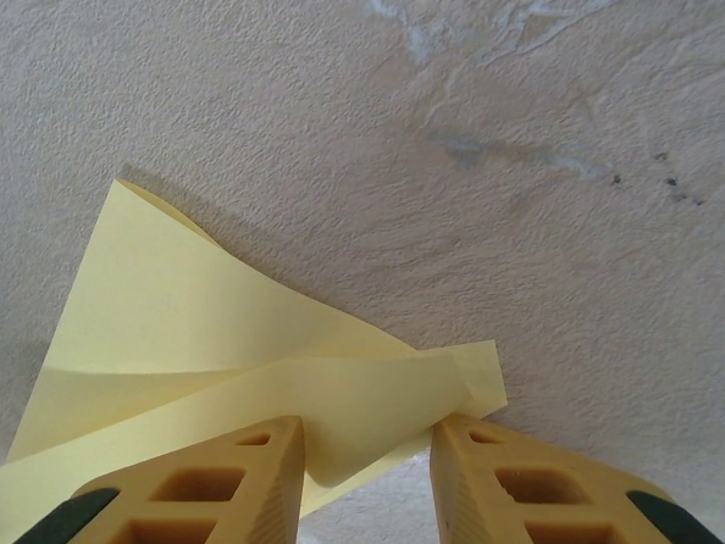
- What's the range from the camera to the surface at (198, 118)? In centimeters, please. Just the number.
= 8.5
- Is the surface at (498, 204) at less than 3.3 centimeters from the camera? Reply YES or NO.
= NO.
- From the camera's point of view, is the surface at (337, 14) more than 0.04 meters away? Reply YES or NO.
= YES.
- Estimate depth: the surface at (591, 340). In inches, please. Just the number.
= 3.2
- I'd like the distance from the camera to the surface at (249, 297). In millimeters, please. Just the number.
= 92
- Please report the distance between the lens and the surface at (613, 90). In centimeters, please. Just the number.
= 7.1
